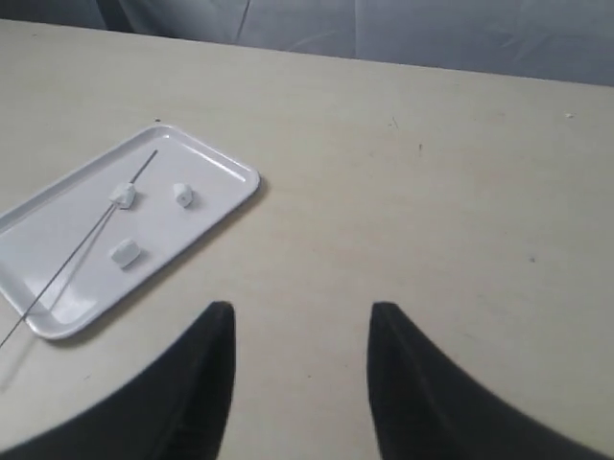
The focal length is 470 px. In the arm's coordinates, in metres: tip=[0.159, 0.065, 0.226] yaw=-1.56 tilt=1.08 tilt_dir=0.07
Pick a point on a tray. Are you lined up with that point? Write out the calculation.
Tray: pixel (58, 260)
Going straight down, the gripper lands: below the image
Gap right in the image ≈ -0.268 m
Gap up in the image ≈ 0.221 m
Image right, in the arm's axes = (cos(yaw), sin(yaw)) = (cos(-1.56), sin(-1.56)) = (0.011, -1.000)
Image up, in the arm's axes = (-sin(yaw), cos(yaw)) = (1.000, 0.011)
Move = gap right × image right + gap up × image up = -0.268 × (0.011, -1.000) + 0.221 × (1.000, 0.011) = (0.218, 0.270) m
Goal = tip + move = (0.159, 0.065) + (0.218, 0.270) = (0.377, 0.335) m
Distance to move = √(0.218² + 0.270²) = 0.347 m
Lined up (within 0.02 m)? 0.347 ≥ 0.02, so no
